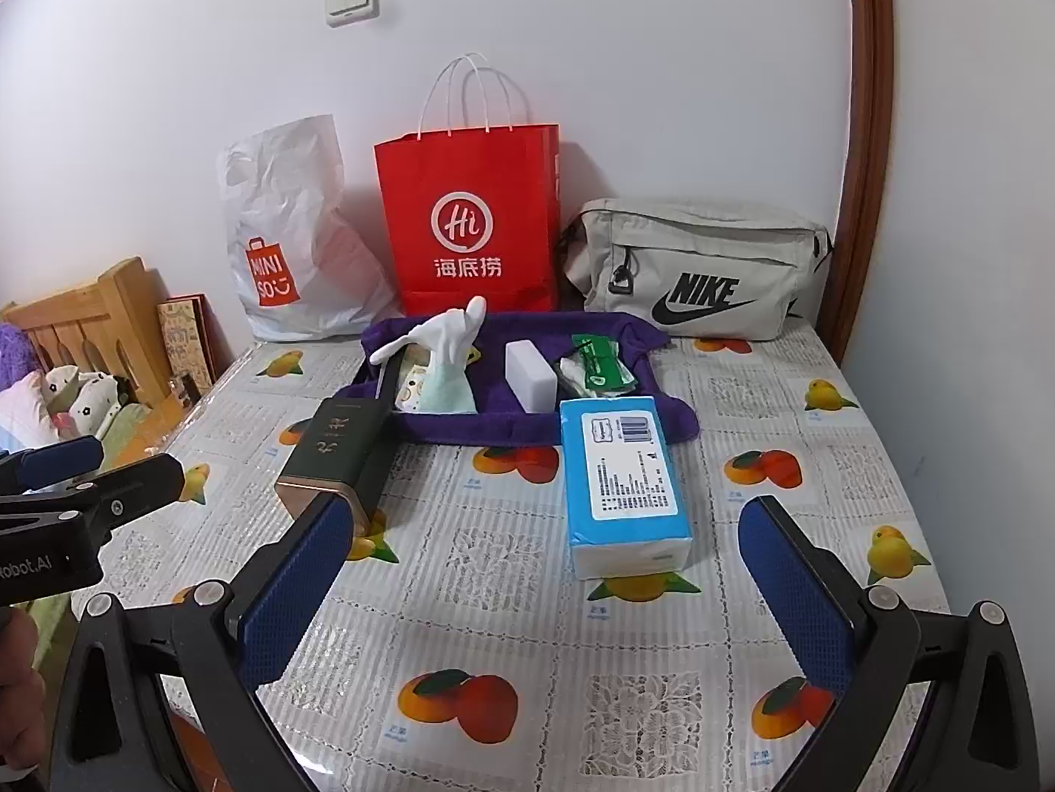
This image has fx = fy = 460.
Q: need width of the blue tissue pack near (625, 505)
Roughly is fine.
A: roughly 3 inches
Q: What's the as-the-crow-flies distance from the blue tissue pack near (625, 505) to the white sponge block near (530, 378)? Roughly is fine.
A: roughly 7 inches
